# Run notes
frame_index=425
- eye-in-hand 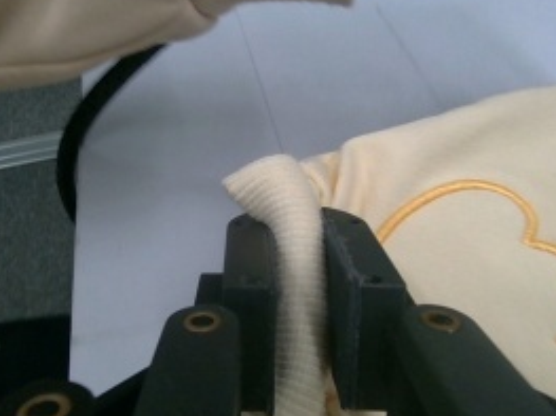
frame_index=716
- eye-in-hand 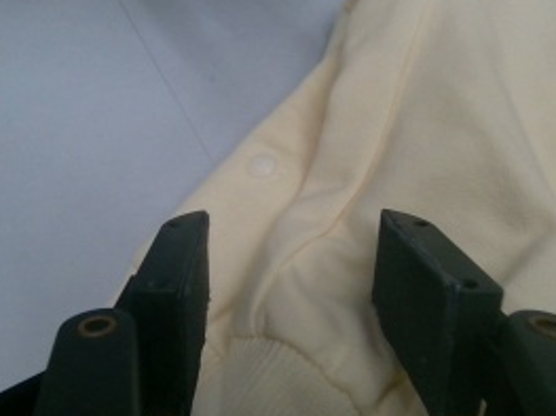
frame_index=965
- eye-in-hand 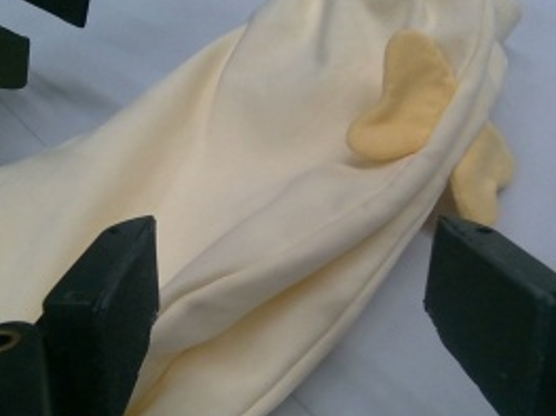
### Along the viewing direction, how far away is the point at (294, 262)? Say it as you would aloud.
five inches

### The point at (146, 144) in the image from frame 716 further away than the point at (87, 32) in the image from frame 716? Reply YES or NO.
NO

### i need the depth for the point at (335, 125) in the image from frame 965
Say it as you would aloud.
seven inches

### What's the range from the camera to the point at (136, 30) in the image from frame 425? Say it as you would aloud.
seven inches

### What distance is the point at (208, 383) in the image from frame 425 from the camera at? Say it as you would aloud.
two inches

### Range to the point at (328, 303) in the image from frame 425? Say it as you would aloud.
four inches

